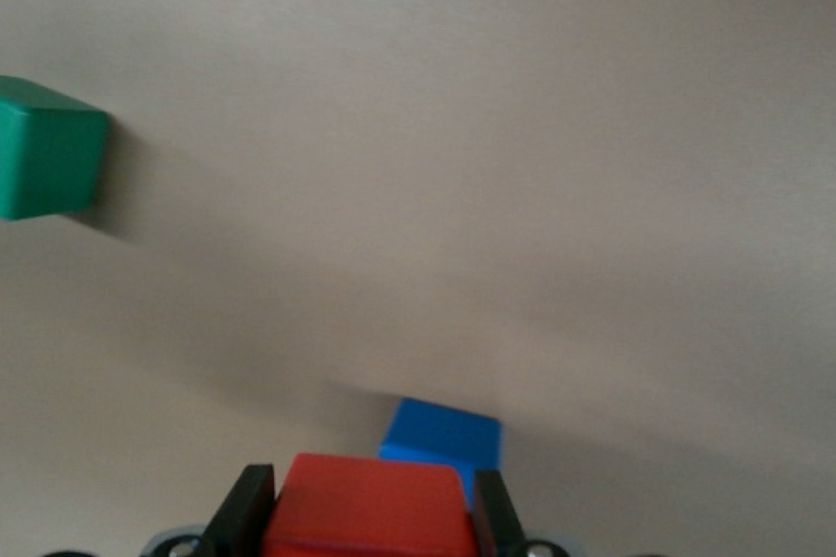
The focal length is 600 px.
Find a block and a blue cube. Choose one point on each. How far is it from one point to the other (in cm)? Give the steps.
Block: at (13, 147), depth ≈ 23.9 cm
Blue cube: at (429, 433), depth ≈ 25.7 cm
Gap in the image plane ≈ 20.6 cm
Depth gap = 25.7 - 23.9 = 1.8 cm
Total distance = √(gap in the image plane² + depth gap²) = √(20.6² + 1.8²) = 20.7 cm
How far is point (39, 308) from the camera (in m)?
0.31
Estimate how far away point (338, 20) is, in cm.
25.4
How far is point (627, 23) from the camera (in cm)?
23.7
